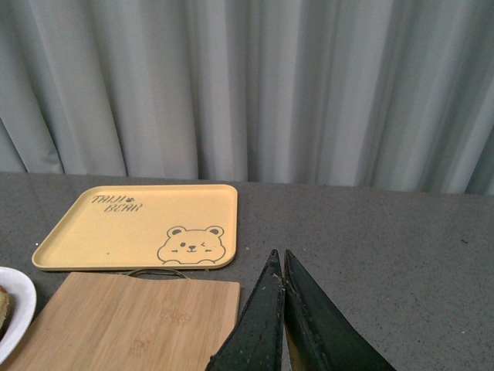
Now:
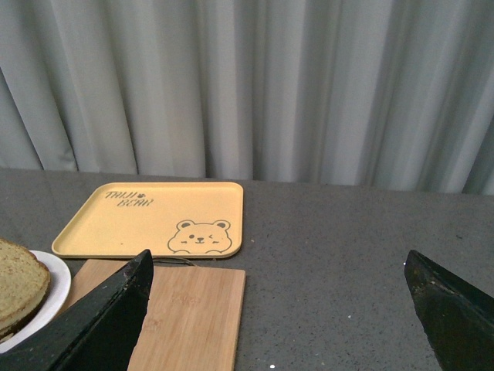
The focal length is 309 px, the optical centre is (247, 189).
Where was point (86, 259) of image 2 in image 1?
[69, 271]
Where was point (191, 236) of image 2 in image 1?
[183, 245]
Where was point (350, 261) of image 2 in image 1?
[350, 270]
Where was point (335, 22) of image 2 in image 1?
[333, 15]
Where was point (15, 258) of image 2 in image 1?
out of view
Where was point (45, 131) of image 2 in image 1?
[27, 132]
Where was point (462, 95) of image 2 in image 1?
[466, 91]
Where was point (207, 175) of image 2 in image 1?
[199, 177]
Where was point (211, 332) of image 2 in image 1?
[202, 355]
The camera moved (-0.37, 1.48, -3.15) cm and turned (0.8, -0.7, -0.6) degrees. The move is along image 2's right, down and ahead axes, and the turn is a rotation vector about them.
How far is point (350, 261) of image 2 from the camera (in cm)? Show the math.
Same point in image 1: (350, 270)
Lens distortion: small
Without the rotation = (350, 270) rotated by (-0.8, 0.7, 0.6) degrees = (354, 276)
Parallax in y = 276 - 261 = 15 px
Pixels from centre = 276 - 189 = 87 px
Depth = (focal length × move down - pixels from centre × move ahead) / parallax = (309 × 1.48 - 87 × (-3.15)) / 15 = (457.32 - (-274.05)) / 15 = 731.37 / 15 = 48.8 cm
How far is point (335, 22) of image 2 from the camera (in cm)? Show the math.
Same point in image 1: (333, 15)
Lens distortion: small
Without the rotation = (333, 15) rotated by (-0.8, 0.7, 0.6) degrees = (338, 21)
Parallax in x = 338 - 335 = 3 px, too small to triangulate
Depth by eye ≈ 57.7 cm
